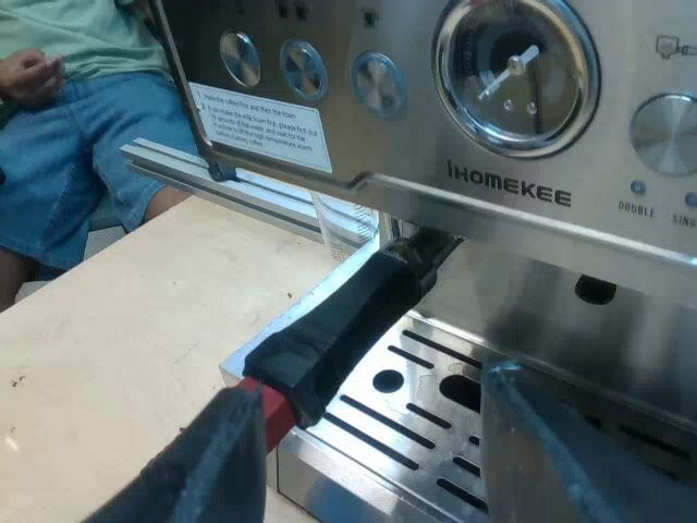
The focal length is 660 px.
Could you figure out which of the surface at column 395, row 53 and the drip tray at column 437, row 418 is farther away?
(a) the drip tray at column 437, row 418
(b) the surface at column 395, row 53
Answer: a
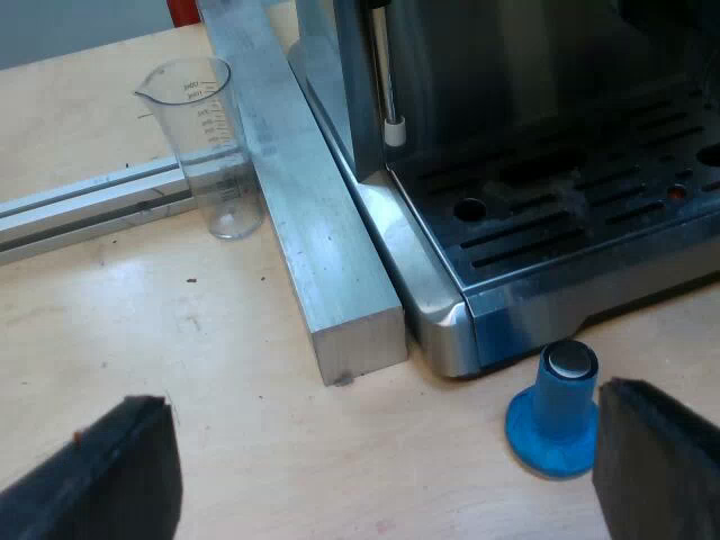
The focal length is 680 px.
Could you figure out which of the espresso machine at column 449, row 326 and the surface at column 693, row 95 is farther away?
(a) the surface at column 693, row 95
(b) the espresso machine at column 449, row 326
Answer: a
